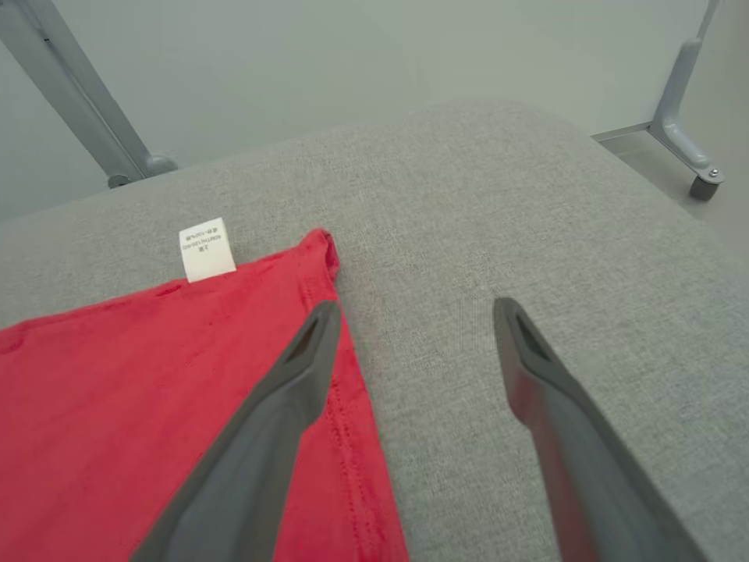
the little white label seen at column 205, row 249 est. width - 2.7 centimeters
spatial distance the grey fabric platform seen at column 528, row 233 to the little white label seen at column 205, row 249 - 18.9 centimeters
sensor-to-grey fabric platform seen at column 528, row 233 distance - 23.4 centimeters
